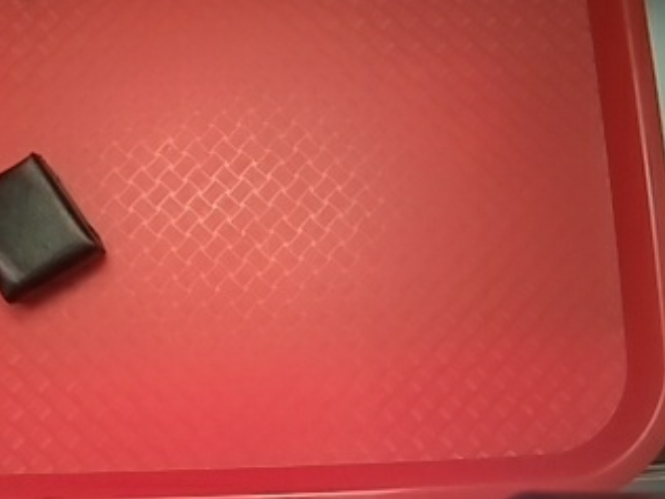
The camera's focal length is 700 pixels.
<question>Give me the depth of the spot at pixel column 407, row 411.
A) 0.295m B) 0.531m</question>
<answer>A</answer>
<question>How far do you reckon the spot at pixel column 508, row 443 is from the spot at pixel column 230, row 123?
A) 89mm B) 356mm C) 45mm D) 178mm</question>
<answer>D</answer>
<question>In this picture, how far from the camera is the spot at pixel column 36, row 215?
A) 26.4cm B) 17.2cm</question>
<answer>A</answer>
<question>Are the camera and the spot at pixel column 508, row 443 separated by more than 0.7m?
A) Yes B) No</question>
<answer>B</answer>
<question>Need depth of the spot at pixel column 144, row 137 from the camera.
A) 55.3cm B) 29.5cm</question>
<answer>B</answer>
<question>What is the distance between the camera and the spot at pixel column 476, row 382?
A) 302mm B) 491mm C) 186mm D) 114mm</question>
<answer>A</answer>
